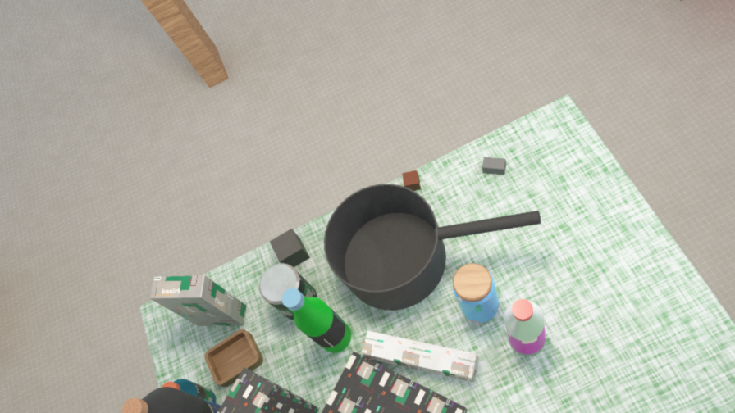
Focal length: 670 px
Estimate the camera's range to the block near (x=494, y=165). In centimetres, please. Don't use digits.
one hundred twenty-five centimetres

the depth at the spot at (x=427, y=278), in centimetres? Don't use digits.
one hundred fourteen centimetres

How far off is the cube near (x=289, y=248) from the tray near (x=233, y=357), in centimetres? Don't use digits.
twenty-three centimetres

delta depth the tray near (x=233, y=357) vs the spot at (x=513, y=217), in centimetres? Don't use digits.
sixteen centimetres

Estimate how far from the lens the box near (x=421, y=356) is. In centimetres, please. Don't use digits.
one hundred twelve centimetres

